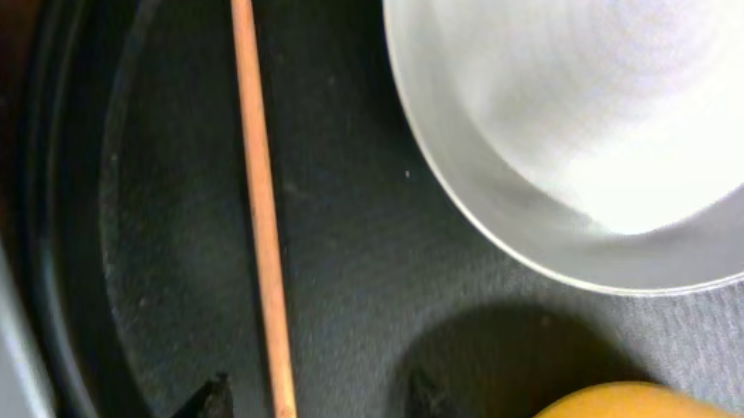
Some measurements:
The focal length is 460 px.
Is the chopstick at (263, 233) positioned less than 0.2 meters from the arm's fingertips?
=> Yes
